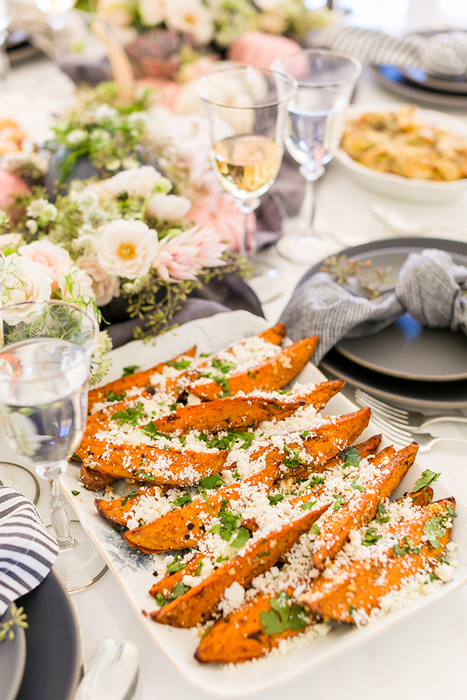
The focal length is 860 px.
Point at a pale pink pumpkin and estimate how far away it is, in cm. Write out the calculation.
Location: (261, 48)
Edges: (228, 51), (299, 45)
Size in pixels = sqrt((299 - 228)^2 + (51 - 45)^2) = 71 px
Actual size ≈ 9.3 cm
Distance = focal length * actual size / size in pixels = 860 * 9.3 / 71 = 112.6 cm
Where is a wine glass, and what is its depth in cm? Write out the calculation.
Location: (248, 143)
Edges: (240, 66), (261, 301)
Size in pixels = sqrt((261 - 240)^2 + (301 - 66)^2) = 236 px
Actual size ≈ 19.6 cm
Distance = focal length * actual size / size in pixels = 860 * 19.6 / 236 = 71.4 cm
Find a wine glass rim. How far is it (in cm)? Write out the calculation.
Location: (250, 106)
Edges: (194, 86), (297, 86)
Size in pixels = 297 - 194 = 103 px
Actual size ≈ 8.2 cm
Distance = focal length * actual size / size in pixels = 860 * 8.2 / 103 = 68.5 cm
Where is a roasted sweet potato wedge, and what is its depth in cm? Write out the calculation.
Location: (234, 573)
Edges: (161, 623), (328, 505)
Size in pixels = sqrt((328 - 161)^2 + (623 - 505)^2) = 204 px
Actual size ≈ 11.5 cm
Distance = focal length * actual size / size in pixels = 860 * 11.5 / 204 = 48.5 cm
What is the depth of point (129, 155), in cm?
78.6
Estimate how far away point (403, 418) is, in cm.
64.5
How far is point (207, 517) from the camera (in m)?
0.523
